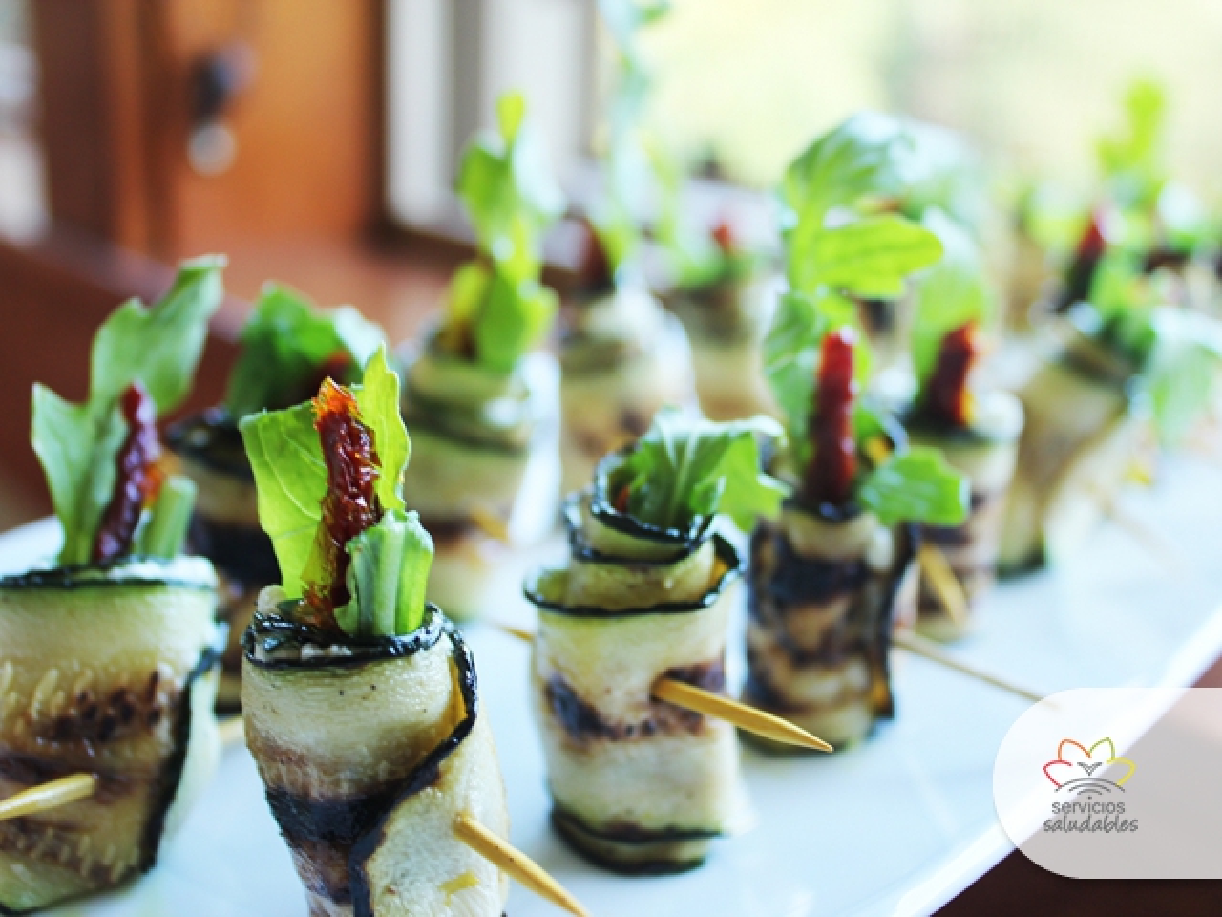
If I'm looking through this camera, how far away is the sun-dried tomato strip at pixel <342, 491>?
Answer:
22 centimeters
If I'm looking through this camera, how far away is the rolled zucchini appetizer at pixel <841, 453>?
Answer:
28 centimeters
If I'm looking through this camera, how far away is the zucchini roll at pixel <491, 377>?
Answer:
33 centimeters
